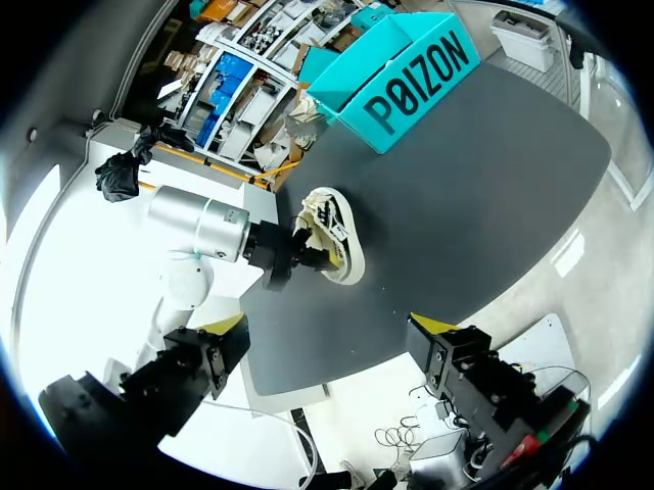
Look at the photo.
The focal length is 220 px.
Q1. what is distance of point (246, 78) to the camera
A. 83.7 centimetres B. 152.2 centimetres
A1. B

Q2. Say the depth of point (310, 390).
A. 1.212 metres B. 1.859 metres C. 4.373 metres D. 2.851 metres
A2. A

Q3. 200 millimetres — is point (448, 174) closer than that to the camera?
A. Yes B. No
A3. B

